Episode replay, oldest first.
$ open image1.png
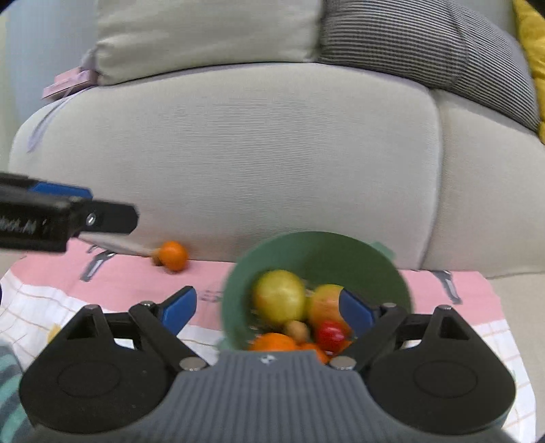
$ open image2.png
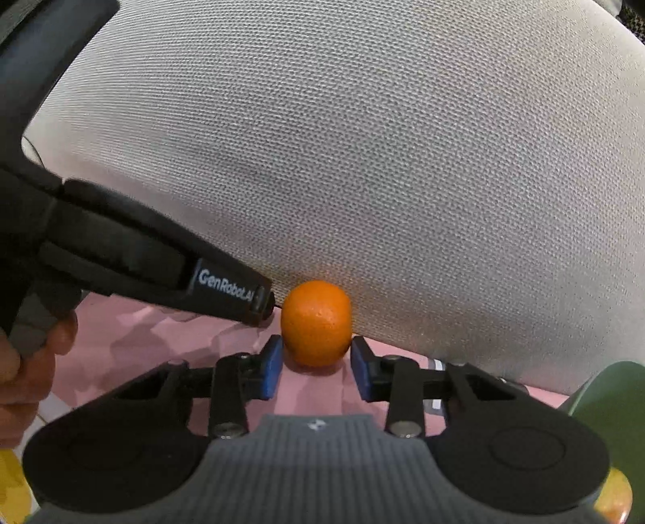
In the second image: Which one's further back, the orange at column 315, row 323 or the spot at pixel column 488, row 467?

The orange at column 315, row 323.

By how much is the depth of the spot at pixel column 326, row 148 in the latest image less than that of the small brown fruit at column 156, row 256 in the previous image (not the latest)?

252 millimeters.

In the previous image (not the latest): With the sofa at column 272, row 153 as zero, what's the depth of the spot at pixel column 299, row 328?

-68 millimeters.

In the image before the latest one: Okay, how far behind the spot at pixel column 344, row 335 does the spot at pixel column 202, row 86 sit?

67 millimeters.

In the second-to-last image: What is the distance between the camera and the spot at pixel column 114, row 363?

48 millimeters.

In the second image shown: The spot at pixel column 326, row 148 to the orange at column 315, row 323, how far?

74 millimeters.

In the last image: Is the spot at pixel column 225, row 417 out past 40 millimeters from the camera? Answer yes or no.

Yes.

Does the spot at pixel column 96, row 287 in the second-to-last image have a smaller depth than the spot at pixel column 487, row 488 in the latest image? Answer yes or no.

No.

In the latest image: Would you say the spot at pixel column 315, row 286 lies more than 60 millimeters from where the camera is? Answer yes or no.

Yes.

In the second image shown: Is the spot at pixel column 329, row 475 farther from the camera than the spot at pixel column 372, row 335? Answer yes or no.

No.

